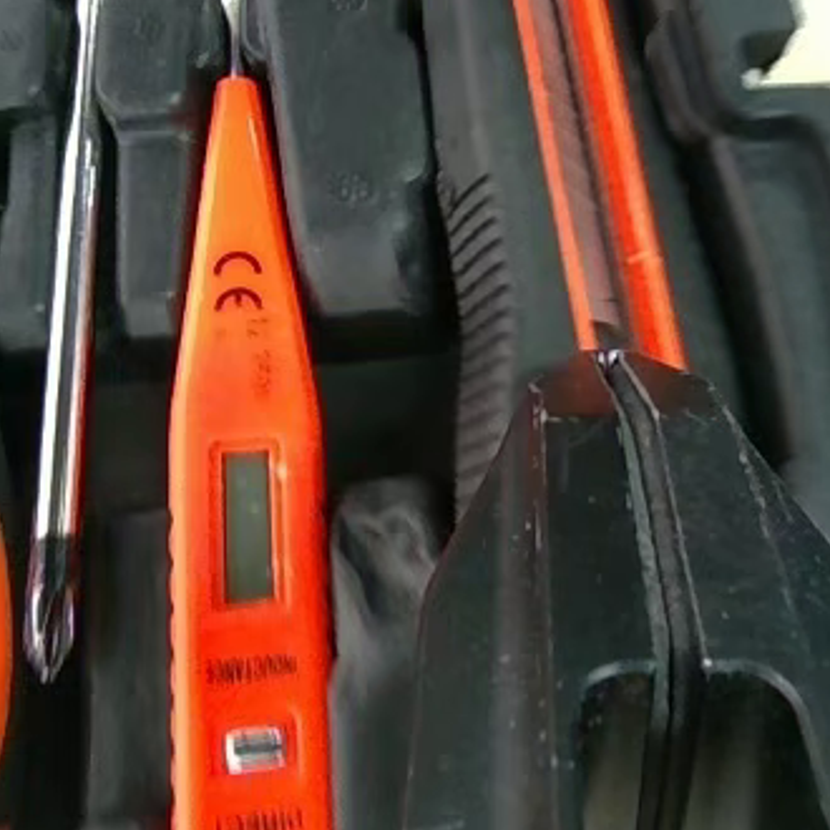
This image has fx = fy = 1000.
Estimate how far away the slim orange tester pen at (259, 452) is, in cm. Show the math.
True size ~ 1.6 cm
Edges: (171, 454), (319, 452)
Size in pixels = sqrt((319 - 171)**2 + (454 - 452)**2) = 148 px
Depth = focal length * true size / size in pixels = 1000 * 1.6 / 148 = 10.8 cm
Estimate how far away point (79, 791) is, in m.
0.110
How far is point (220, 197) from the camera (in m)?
0.126
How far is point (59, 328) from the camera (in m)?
0.120
